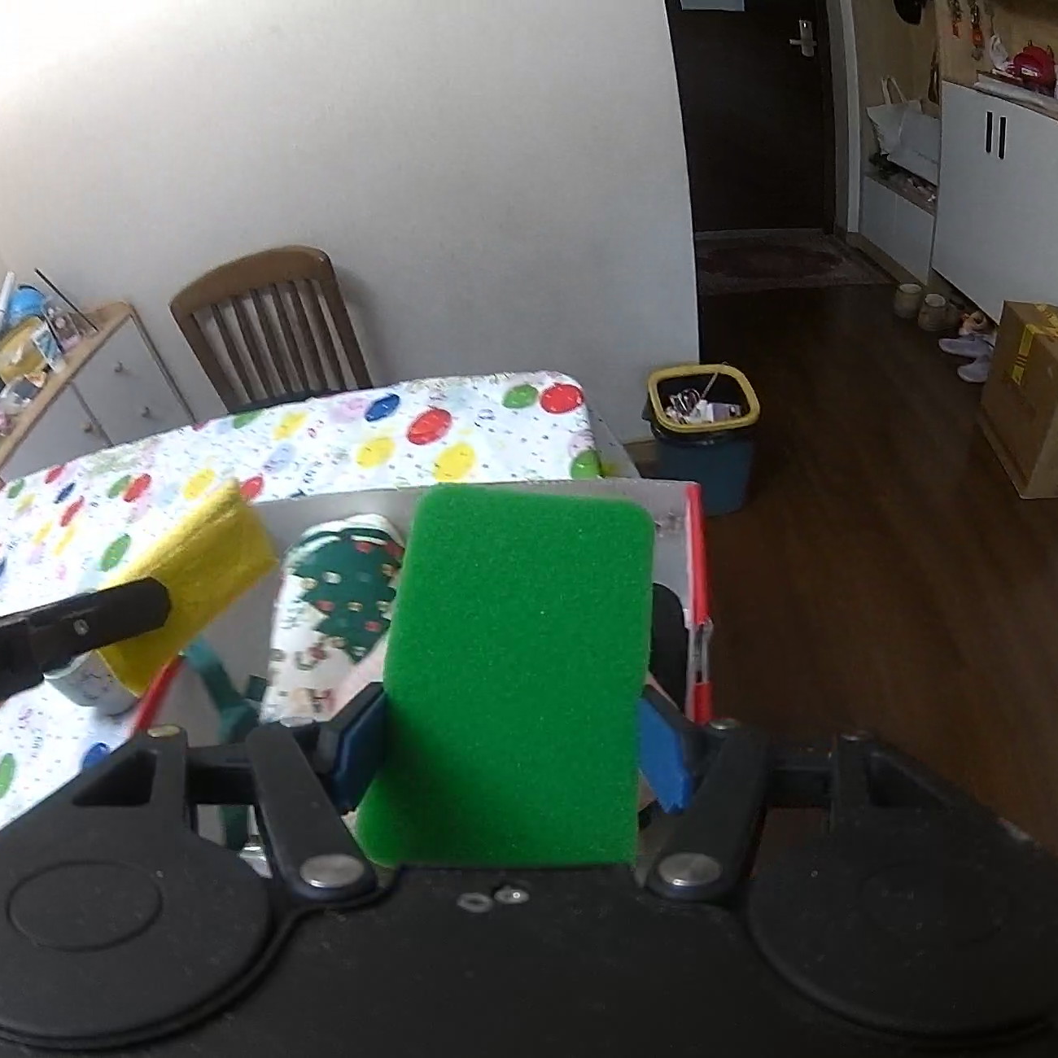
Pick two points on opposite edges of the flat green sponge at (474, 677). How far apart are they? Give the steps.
Real size ~ 5.8 cm
Endpoints: (384, 670), (642, 691)
Size in the image = sqrt((642 - 384)**2 + (691 - 670)**2) = 259 px
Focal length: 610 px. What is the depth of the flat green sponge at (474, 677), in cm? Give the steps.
Distance from the camera = focal length * real size / size in the image = 610 * 5.8 / 259 = 13.7 cm
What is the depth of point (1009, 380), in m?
1.175
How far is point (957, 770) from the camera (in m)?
0.858
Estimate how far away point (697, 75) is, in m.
1.884
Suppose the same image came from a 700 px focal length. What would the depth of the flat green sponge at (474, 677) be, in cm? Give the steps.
Distance from the camera = focal length * real size / size in the image = 700 * 5.8 / 259 = 15.7 cm
